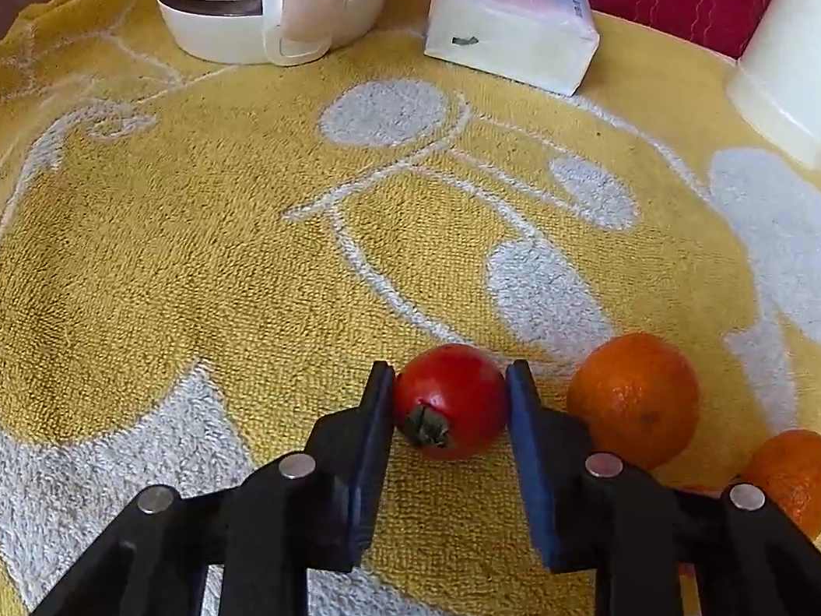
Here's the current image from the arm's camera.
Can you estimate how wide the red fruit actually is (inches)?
1.1 inches
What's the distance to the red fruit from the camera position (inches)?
4.1 inches
